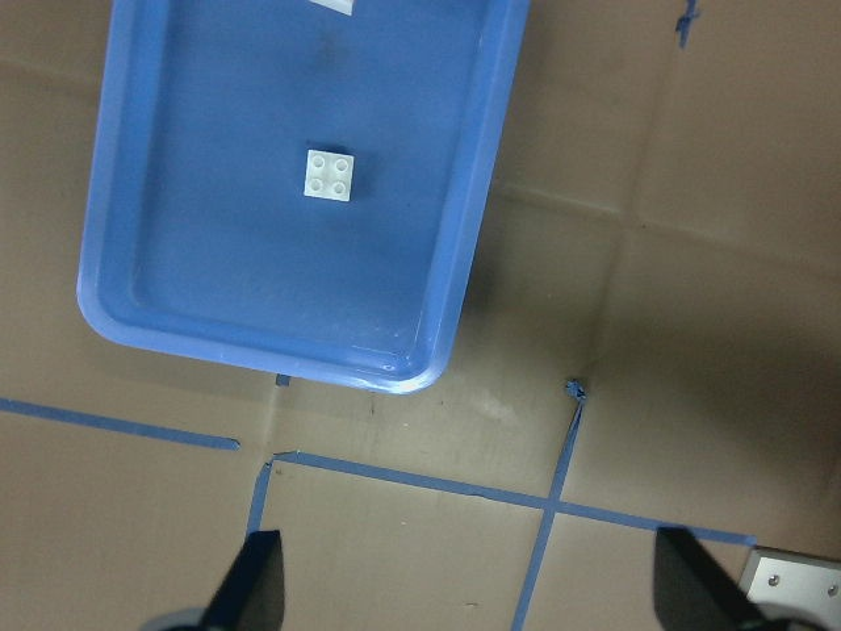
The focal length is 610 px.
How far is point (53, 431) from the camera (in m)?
0.463
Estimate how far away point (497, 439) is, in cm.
49.7
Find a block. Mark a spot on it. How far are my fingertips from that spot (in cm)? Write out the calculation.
Where the fingertips would meet: at (471, 536), depth ~ 16.0 cm
Block: at (329, 170), depth ~ 42.6 cm
Forward = object depth - fingertip depth = 42.6 - 16.0 = 26.6 cm
Right of the fingertips ~ -7.9 cm
Down from the fingertips ~ -16.1 cm
Total distance = sqrt(forward**2 + right**2 + down**2) = sqrt(26.6**2 + (-7.9)**2 + (-16.1)**2) = 32.1 cm
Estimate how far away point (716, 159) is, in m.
0.472
